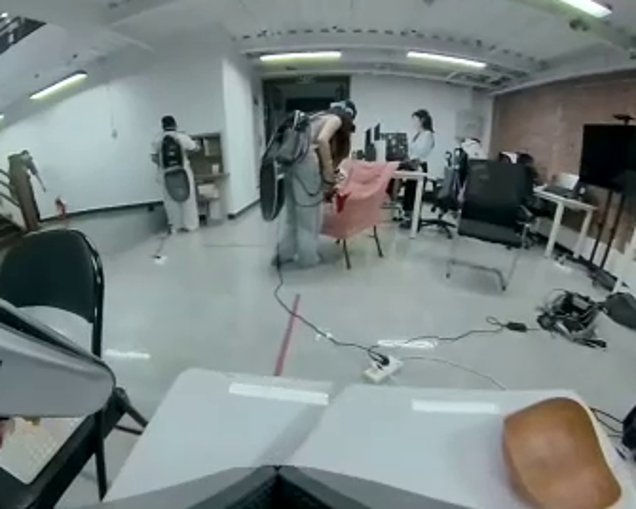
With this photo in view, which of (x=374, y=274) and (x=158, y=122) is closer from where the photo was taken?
(x=374, y=274)

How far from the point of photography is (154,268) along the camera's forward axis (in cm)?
241.0

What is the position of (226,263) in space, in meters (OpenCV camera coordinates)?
(-0.814, 0.060, 2.511)

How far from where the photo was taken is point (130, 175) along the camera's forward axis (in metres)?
4.115

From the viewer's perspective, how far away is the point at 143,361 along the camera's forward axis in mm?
1206

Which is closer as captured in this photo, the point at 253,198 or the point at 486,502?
the point at 486,502

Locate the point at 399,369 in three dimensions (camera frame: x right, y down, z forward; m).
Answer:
(0.388, 0.513, 1.239)

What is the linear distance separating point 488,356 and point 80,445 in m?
1.715

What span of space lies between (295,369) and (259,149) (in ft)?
17.498

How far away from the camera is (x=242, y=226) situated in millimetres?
3755

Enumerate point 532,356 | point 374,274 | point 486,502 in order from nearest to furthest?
point 486,502 < point 532,356 < point 374,274

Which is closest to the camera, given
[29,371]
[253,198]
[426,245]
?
[29,371]

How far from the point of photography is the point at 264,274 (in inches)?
89.23

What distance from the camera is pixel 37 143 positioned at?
3.819 m

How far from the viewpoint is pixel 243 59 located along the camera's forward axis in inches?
179.65

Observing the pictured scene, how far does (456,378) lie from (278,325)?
96.7cm

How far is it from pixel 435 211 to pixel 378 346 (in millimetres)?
3261

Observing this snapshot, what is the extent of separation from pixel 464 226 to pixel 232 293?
1.816 metres

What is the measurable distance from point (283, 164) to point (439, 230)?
8.610 ft

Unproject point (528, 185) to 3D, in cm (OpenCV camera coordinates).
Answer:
(276.2, -101.8, 350.5)

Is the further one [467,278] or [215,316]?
[467,278]

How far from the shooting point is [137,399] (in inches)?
38.15

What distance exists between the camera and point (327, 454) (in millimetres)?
409
